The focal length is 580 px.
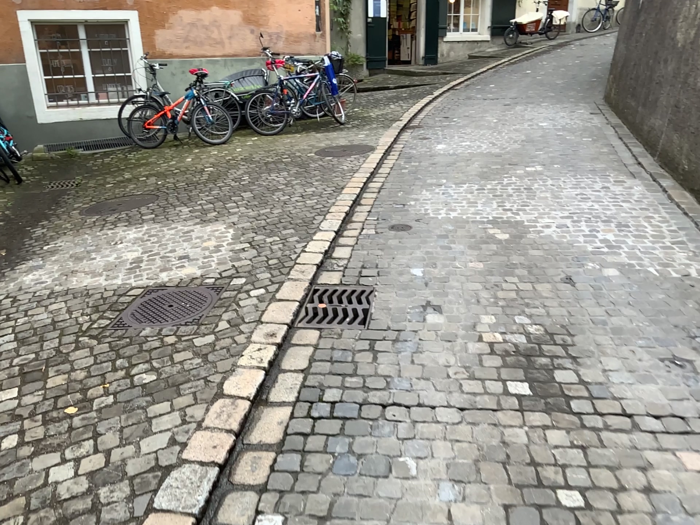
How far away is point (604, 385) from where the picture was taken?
2.41 meters

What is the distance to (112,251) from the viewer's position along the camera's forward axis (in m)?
4.26

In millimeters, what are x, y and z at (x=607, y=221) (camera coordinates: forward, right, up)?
(4223, 1914, 301)

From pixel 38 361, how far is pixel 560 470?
7.74 feet

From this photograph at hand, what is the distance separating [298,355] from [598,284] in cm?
178

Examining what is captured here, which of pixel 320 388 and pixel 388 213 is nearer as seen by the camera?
pixel 320 388

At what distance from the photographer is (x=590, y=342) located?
2725 mm

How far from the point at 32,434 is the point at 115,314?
1.05 meters

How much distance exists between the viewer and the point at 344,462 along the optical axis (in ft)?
6.74

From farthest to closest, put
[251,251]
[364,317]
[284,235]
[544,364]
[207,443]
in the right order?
[284,235], [251,251], [364,317], [544,364], [207,443]

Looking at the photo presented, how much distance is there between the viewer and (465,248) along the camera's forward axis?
12.7 ft

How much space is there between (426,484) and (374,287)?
1567 millimetres

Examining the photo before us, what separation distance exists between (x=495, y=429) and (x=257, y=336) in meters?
1.20

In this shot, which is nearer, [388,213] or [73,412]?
[73,412]

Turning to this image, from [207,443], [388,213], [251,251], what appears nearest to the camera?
[207,443]

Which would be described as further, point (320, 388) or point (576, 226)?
point (576, 226)

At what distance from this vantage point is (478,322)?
2.94 metres

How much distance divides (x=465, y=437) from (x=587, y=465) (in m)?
0.42

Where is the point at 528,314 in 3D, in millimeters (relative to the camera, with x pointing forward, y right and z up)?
(2996, 948, -267)

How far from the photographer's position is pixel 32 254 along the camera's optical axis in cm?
438

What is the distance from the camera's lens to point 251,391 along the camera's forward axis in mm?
2408

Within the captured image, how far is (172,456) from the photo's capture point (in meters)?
2.06

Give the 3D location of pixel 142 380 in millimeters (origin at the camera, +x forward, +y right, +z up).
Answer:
(2551, -888, -516)
